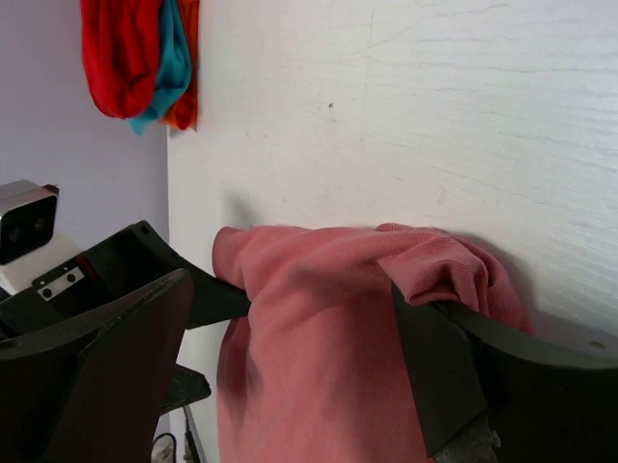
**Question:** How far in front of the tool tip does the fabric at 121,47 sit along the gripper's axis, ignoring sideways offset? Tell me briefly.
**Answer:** Approx. 12.1 in.

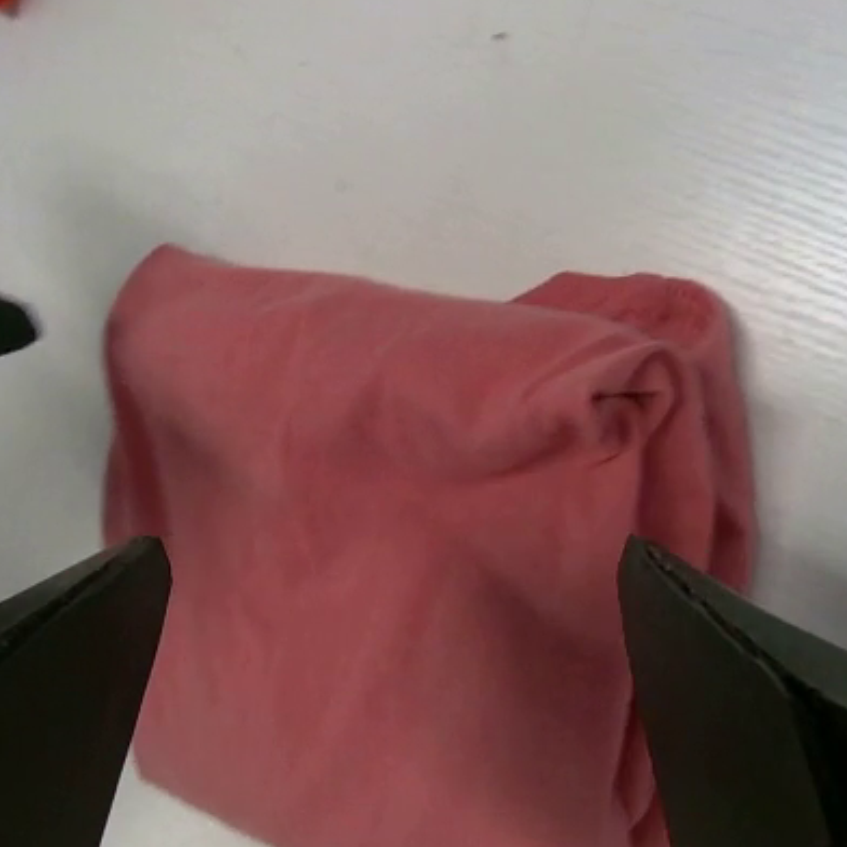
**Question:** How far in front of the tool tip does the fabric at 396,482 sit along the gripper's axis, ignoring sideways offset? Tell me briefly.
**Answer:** Approx. 2.3 in.

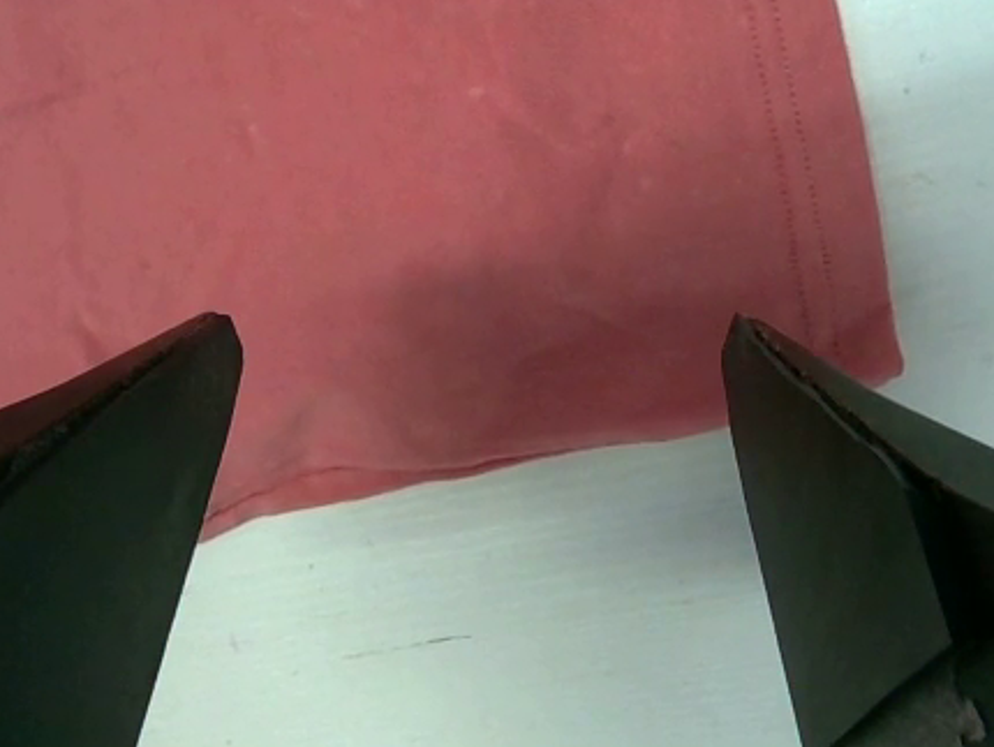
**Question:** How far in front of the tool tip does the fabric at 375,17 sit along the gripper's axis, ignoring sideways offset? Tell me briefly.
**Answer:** Approx. 3.8 in.

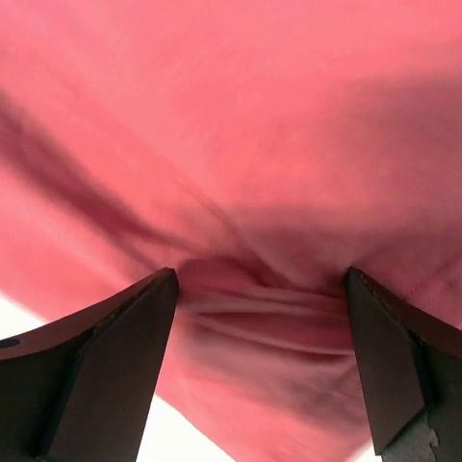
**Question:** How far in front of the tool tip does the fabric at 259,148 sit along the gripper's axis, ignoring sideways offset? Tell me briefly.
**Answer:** Approx. 1.2 in.

